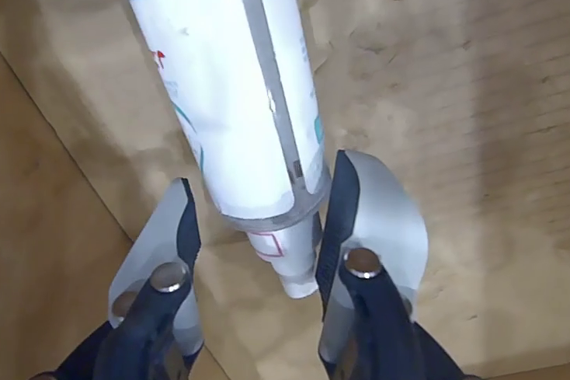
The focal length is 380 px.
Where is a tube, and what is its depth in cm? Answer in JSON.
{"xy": [211, 48], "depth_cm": 7.7}
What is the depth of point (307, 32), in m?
0.119
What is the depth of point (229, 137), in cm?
8.8
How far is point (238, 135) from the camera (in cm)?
8.7
